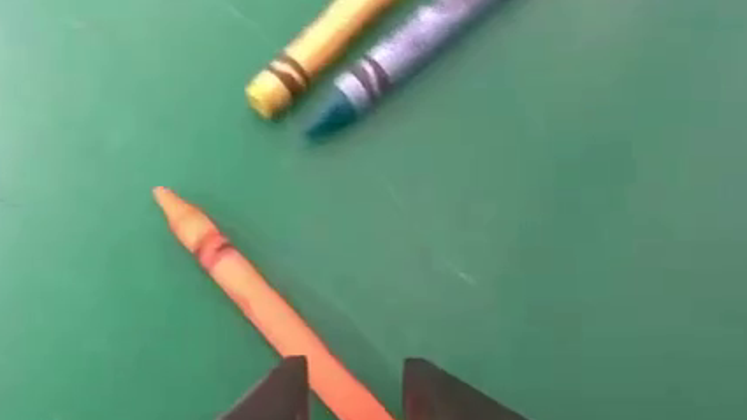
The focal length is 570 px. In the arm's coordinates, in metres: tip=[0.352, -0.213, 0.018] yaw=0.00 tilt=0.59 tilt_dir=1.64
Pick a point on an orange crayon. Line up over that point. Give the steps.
Orange crayon: at (285, 324)
Going straight down, the gripper lands at: (356, 386)
Error right in the picture ≈ -0.015 m
Error up in the picture ≈ 0.014 m
Picture right, in the arm's axes = (cos(yaw), sin(yaw)) = (cos(0.00), sin(0.00)) = (1.000, 0.000)
Picture up, in the arm's axes = (-sin(yaw), cos(yaw)) = (0.000, 1.000)
Move = error right · picture right + error up · picture up = -0.015 · (1.000, 0.000) + 0.014 · (0.000, 1.000) = (-0.015, 0.014) m
Target = tip + move = (0.352, -0.213) + (-0.015, 0.014) = (0.337, -0.199) m
Distance to move = √((-0.015)² + 0.014²) = 0.021 m
Lined up before moving (within 0.02 m)? 0.021 ≥ 0.02, so no
